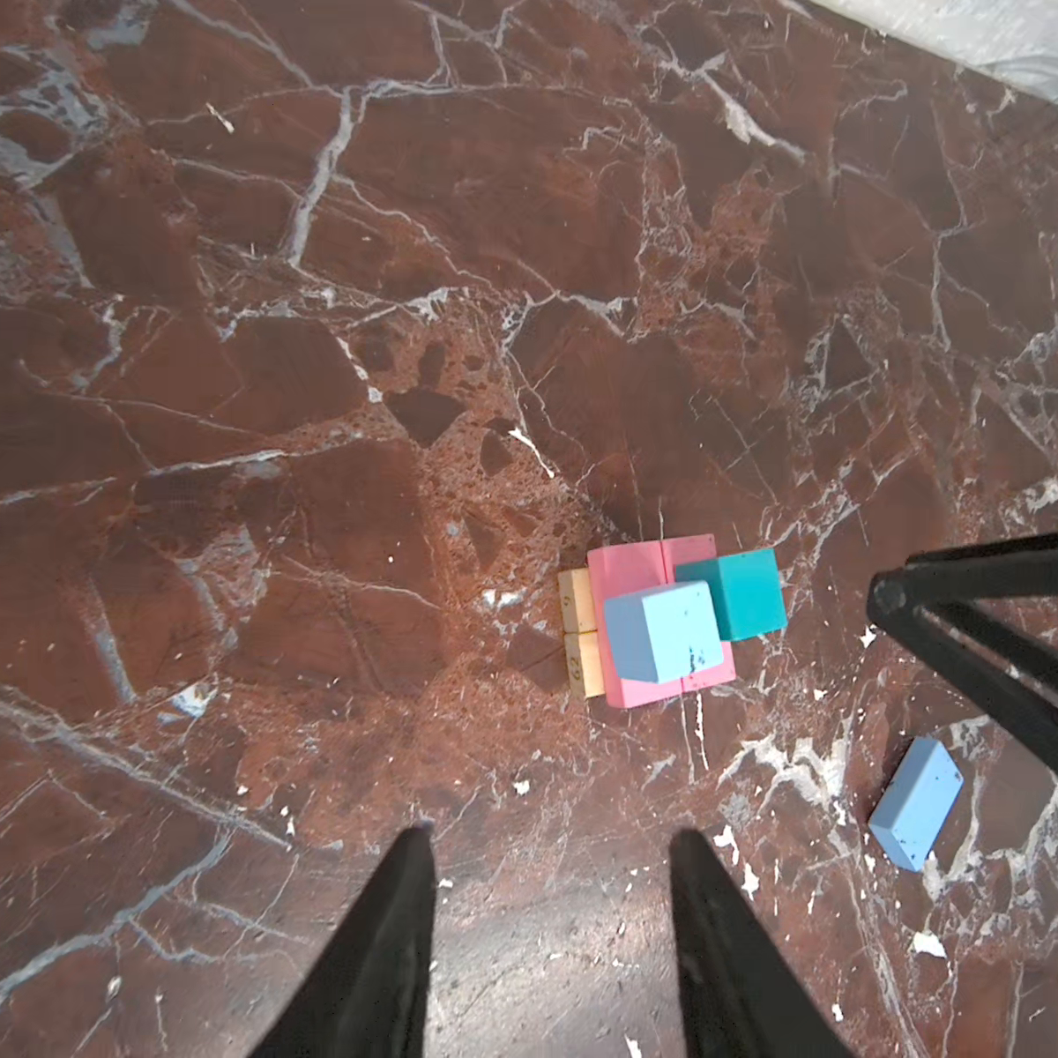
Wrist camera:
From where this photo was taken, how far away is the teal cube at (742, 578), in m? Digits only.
0.229
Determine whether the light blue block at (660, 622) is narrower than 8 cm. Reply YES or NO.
YES
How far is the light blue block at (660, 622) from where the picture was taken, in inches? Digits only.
8.3
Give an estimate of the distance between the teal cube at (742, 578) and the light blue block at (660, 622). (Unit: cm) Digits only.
4.1
